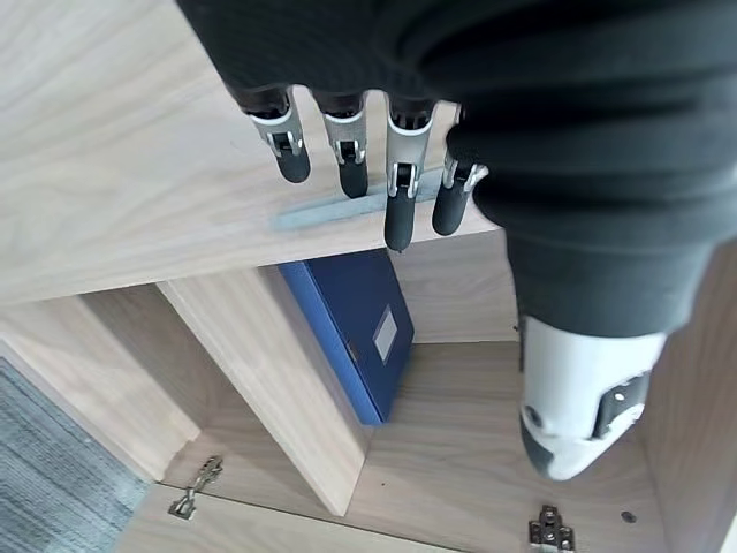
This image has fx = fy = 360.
direct distance pixel x=393, y=369–pixel x=68, y=317 (cm): 51.4
foreground pick, pixel x=89, y=378 vs pixel x=261, y=65: pixel x=261, y=65
distance camera to pixel x=393, y=369 (cm): 60.6
more distant of pixel x=99, y=54 / pixel x=365, y=82: pixel x=99, y=54
pixel x=68, y=317 distance from lens (cm): 56.0
depth reading for pixel x=245, y=453 (cm): 64.2
straight-line distance pixel x=245, y=453 to pixel x=365, y=82 (cm): 69.0
